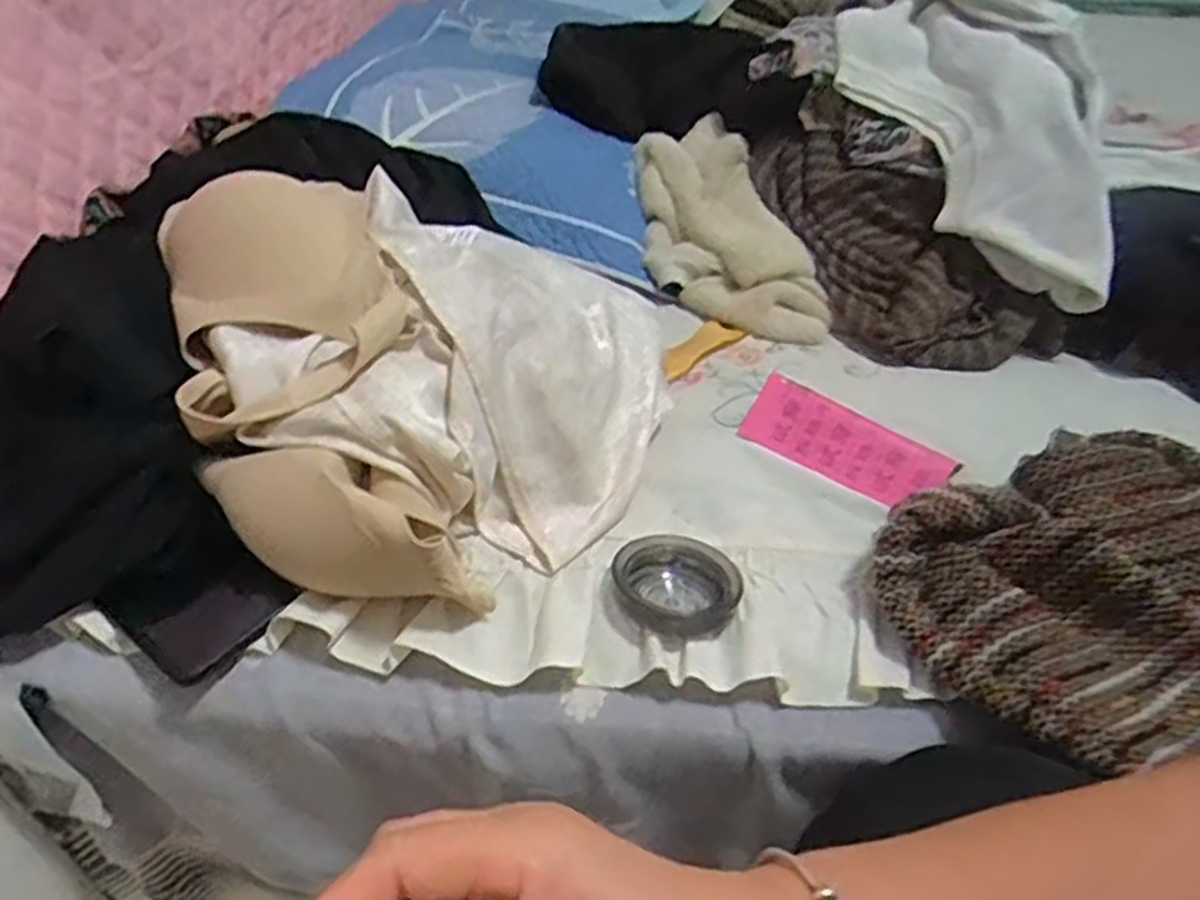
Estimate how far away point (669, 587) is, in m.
0.467
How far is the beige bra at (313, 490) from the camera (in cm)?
50.8
